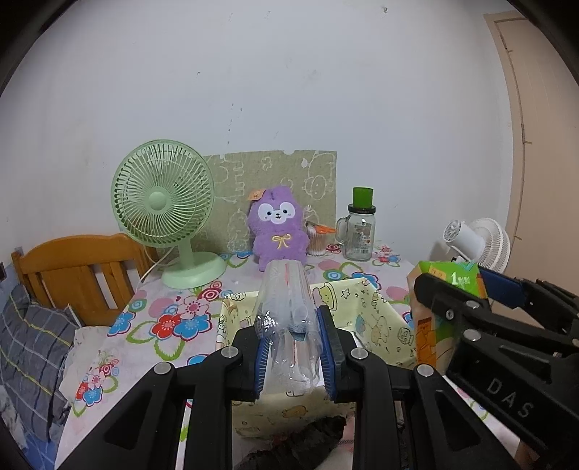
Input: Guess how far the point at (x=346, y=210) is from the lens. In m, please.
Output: roughly 0.662 metres
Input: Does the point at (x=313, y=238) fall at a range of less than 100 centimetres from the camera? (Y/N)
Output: Y
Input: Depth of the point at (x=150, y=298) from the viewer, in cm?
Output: roughly 41.8 centimetres
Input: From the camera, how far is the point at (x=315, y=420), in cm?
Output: roughly 16.4 centimetres
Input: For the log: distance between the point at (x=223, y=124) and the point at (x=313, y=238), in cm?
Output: roughly 39.6 centimetres
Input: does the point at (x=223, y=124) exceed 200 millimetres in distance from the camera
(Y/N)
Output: Y
